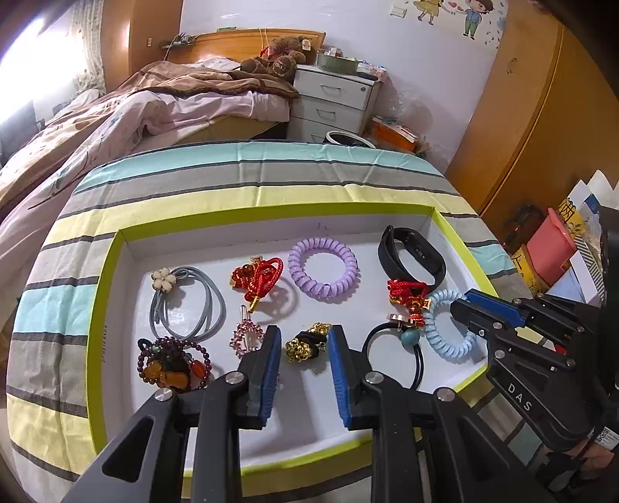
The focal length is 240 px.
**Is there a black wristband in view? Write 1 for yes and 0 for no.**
1

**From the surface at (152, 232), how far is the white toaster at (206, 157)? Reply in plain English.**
There isn't a white toaster in this view.

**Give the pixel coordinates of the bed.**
(135, 108)

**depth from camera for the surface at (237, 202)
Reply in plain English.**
The camera is 21.1 cm from the surface at (237, 202).

